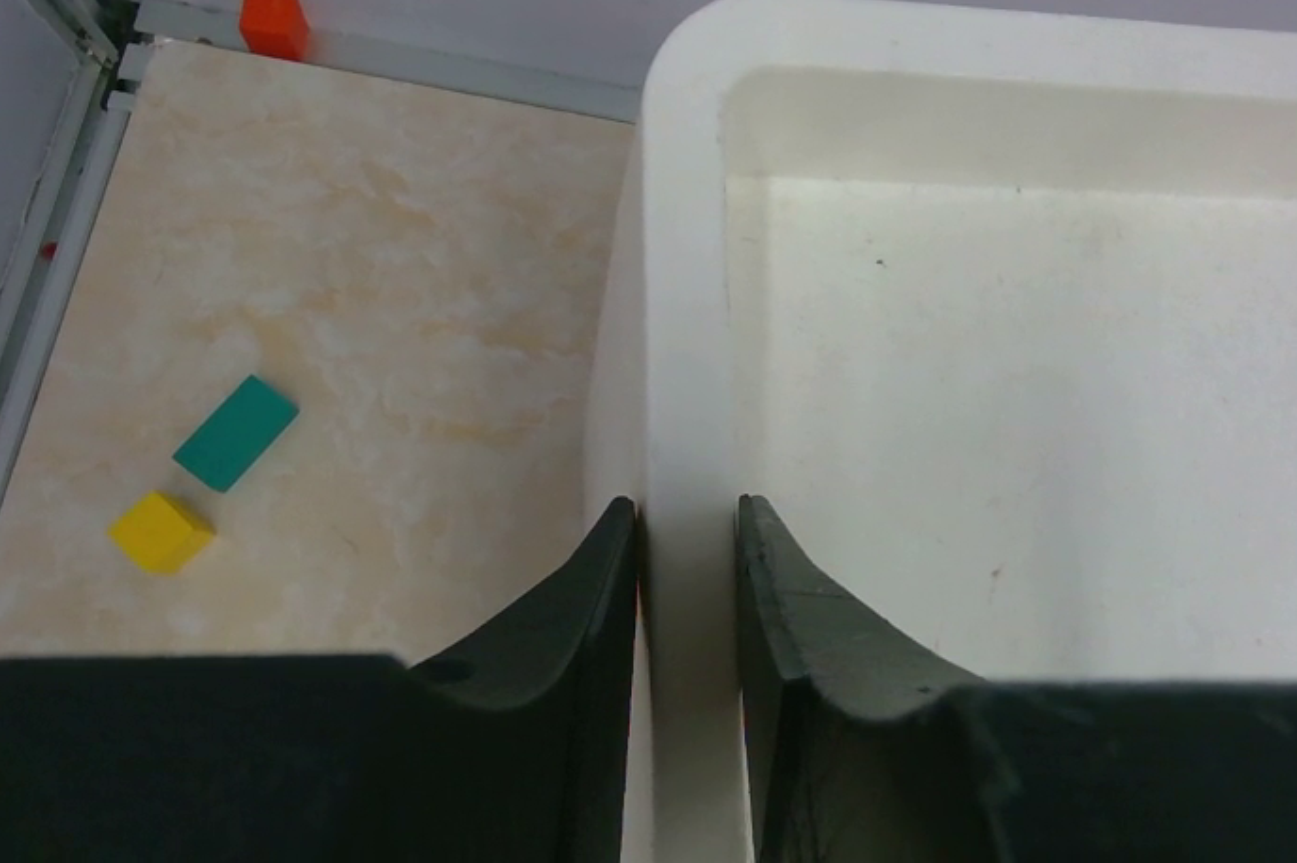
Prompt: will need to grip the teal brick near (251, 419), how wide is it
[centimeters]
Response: 2.7 cm

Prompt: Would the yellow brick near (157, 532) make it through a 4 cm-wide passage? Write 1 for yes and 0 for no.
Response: 1

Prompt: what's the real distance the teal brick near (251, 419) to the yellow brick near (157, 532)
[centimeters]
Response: 6.1 cm

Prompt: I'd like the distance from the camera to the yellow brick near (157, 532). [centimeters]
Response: 34.0 cm

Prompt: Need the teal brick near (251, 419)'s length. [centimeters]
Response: 5.1 cm

